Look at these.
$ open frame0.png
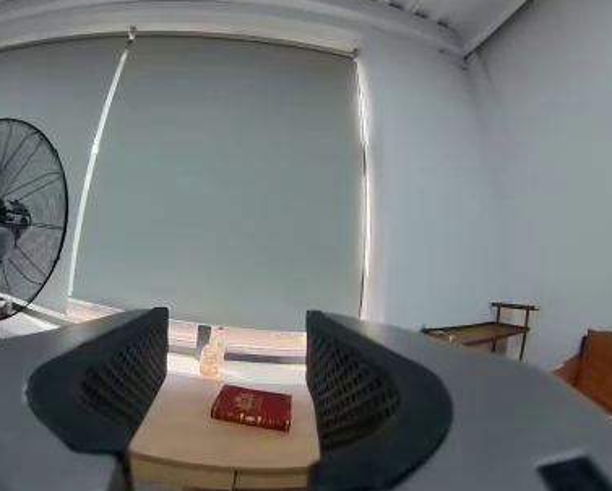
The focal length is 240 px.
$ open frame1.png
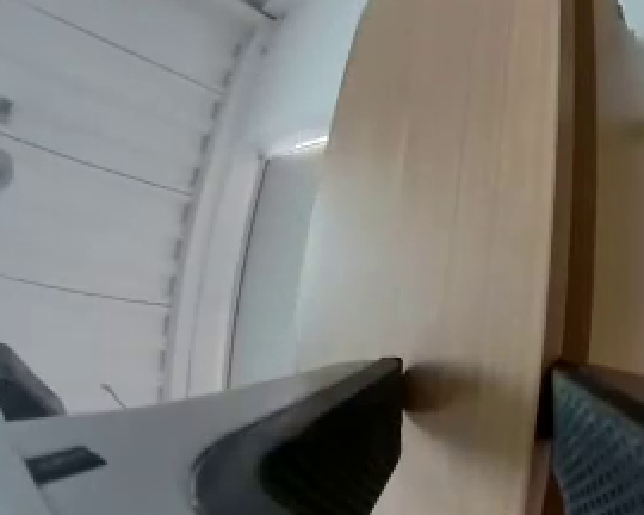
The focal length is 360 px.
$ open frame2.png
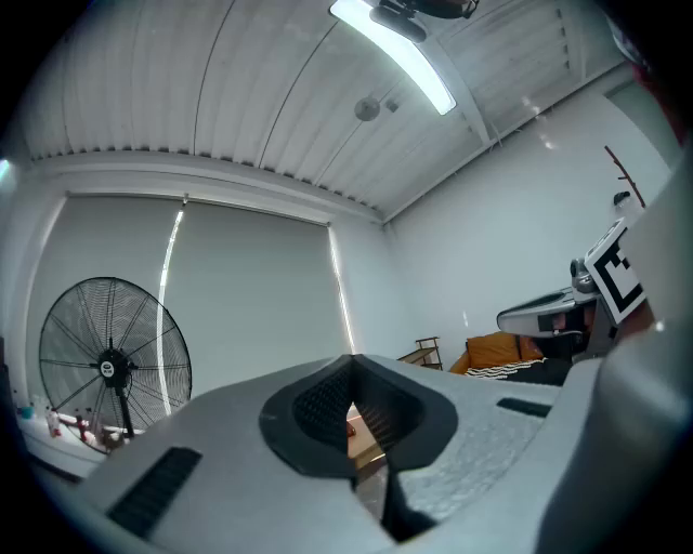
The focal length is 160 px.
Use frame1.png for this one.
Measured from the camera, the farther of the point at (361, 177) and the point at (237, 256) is the point at (237, 256).
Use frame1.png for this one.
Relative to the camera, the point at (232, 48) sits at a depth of 257 cm.
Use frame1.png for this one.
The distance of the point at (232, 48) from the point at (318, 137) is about 135 cm.
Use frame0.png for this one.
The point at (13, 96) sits 78 cm from the camera.
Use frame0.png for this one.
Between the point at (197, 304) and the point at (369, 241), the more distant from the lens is the point at (369, 241).
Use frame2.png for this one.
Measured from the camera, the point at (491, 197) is 154 cm away.
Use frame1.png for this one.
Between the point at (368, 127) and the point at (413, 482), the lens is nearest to the point at (413, 482).
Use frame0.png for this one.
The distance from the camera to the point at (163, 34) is 116 cm.
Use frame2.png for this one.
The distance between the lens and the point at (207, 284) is 113 cm.
